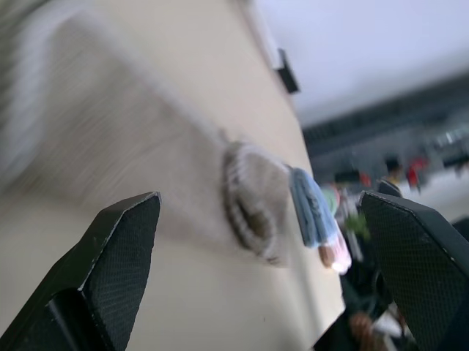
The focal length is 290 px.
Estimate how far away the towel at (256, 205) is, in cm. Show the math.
Physical span: about 11.6 cm
Endpoints: (256, 146), (256, 254)
Span in the image = 254 - 146 = 108 px
Distance = focal length * physical span / span in the image = 290 * 11.6 / 108 = 31.1 cm
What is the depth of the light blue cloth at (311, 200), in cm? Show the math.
Physical span: about 15.0 cm
Endpoints: (304, 171), (322, 244)
Span in the image = sqrt((322 - 304)^2 + (244 - 171)^2) = 75 px
Distance = focal length * physical span / span in the image = 290 * 15.0 / 75 = 58.0 cm
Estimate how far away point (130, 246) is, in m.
0.08
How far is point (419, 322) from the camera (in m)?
0.07
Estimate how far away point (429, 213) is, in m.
0.07
